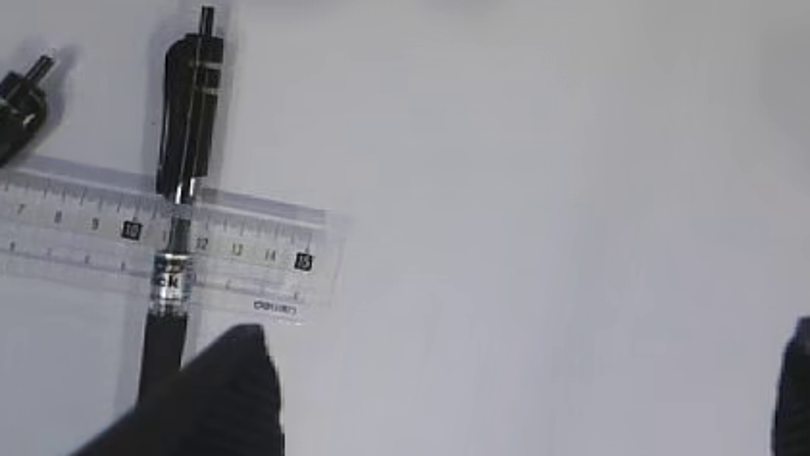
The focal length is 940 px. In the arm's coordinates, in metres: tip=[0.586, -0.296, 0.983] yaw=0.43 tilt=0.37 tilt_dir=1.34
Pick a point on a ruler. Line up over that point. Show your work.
Ruler: at (50, 220)
Where the gripper would land: (375, 151)
Error right in the image ~ -0.095 m
Error up in the image ~ -0.016 m
Image right, in the arm's axes = (cos(yaw), sin(yaw)) = (cos(0.43), sin(0.43)) = (0.909, 0.417)
Image up, in the arm's axes = (-sin(yaw), cos(yaw)) = (-0.417, 0.909)
Move = error right * image right + error up * image up = -0.095 * (0.909, 0.417) + (-0.016) * (-0.417, 0.909) = (-0.080, -0.054) m
Goal = tip + move = (0.586, -0.296) + (-0.080, -0.054) = (0.506, -0.350) m
Distance to move = sqrt((-0.080)**2 + (-0.054)**2) = 0.097 m
Already lined up (within 0.02 m)? 0.097 >= 0.02, so no
